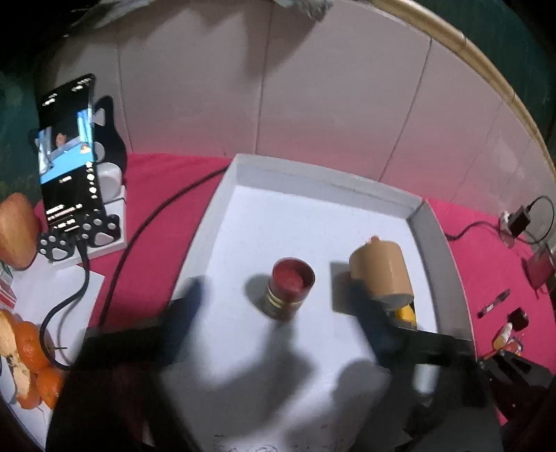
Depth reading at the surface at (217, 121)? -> 241 mm
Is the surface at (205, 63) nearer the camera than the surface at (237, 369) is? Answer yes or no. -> No
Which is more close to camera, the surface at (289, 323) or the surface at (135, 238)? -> The surface at (289, 323)
